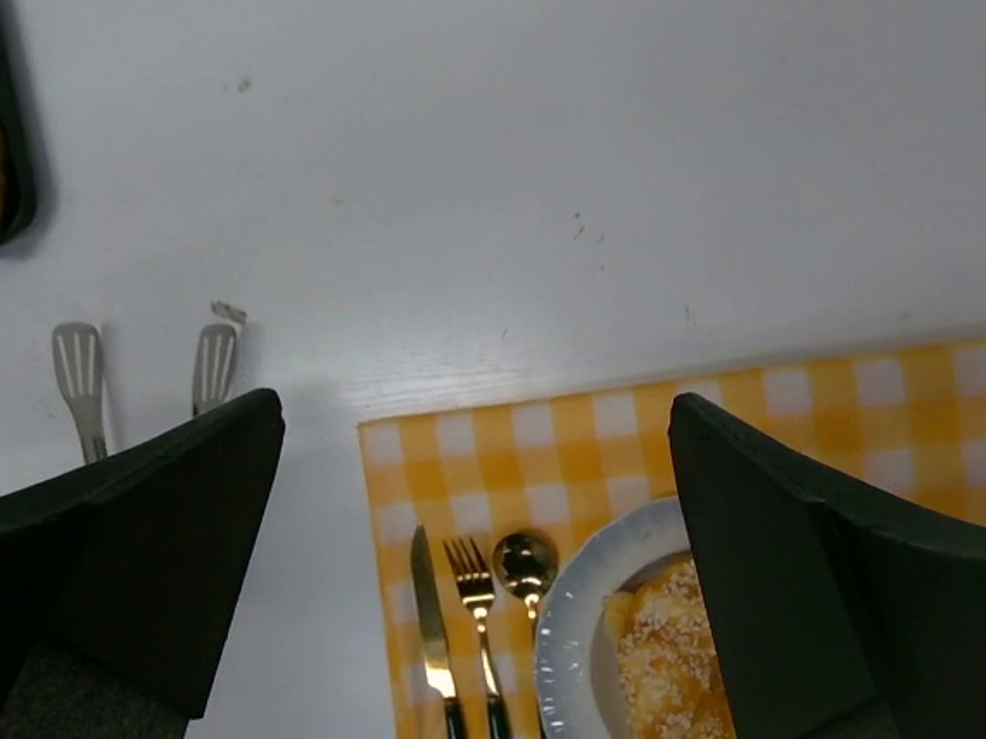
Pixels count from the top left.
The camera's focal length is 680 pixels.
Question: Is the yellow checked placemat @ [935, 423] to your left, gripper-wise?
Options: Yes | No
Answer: No

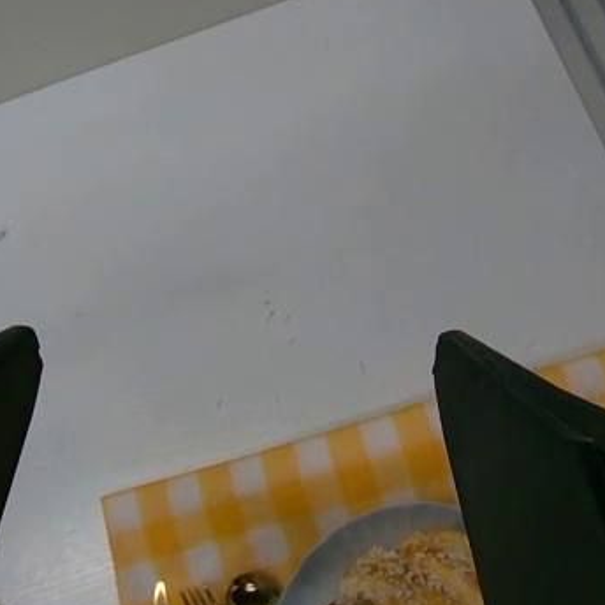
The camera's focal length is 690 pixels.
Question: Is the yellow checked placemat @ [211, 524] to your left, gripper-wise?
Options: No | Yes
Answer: Yes

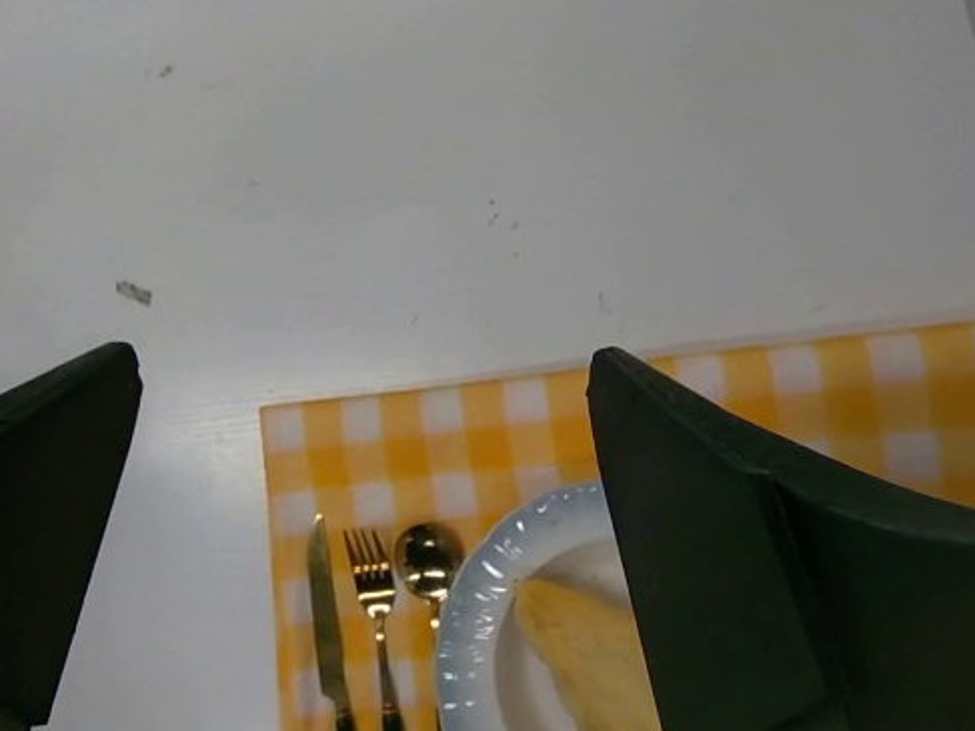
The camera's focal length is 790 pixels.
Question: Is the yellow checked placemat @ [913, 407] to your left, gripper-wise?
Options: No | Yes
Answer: No

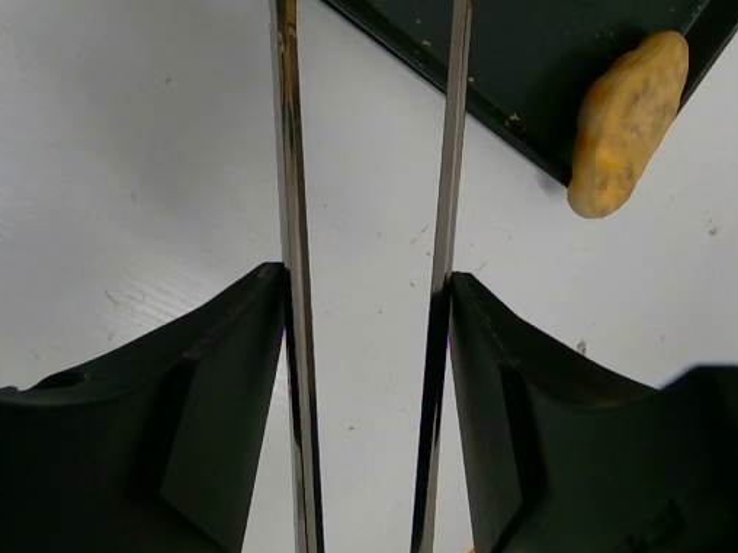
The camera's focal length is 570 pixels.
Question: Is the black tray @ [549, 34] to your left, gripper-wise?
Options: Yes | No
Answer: No

